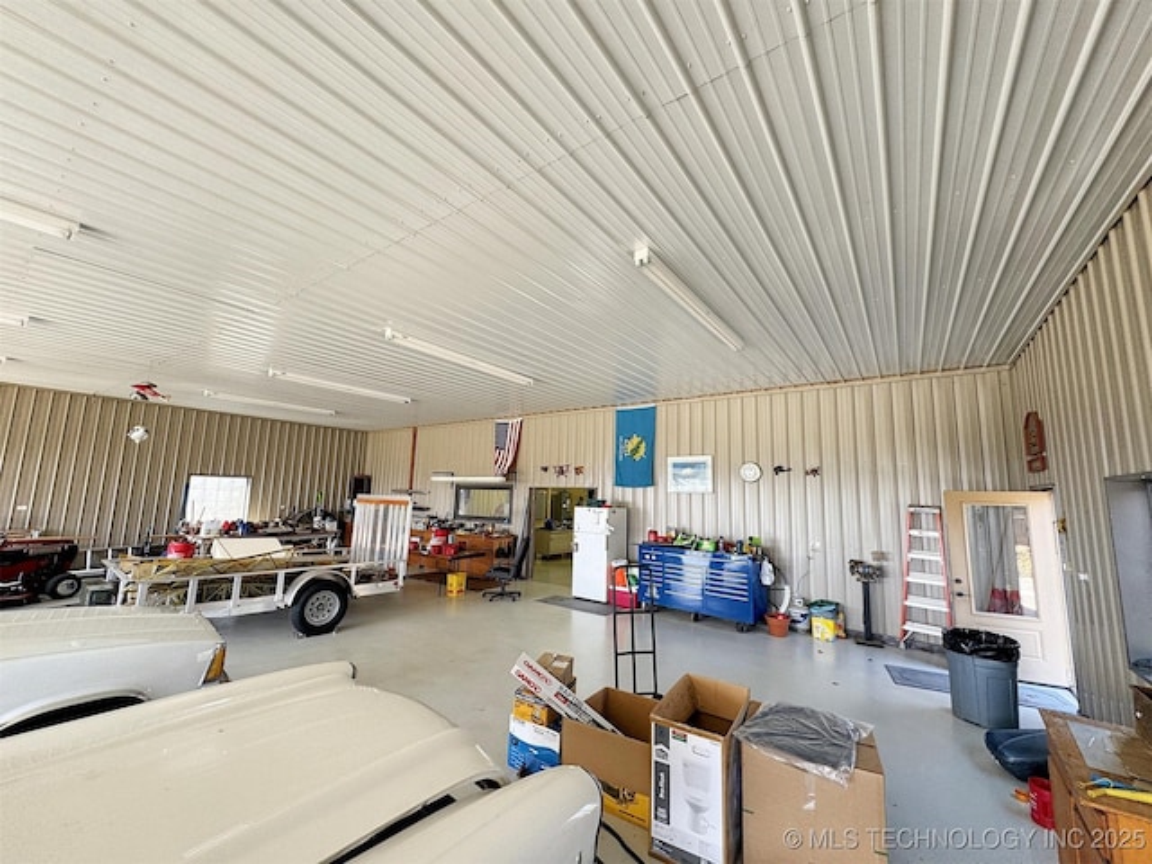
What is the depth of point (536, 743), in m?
2.65
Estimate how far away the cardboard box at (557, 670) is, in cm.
309.3
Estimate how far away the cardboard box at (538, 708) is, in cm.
264.4
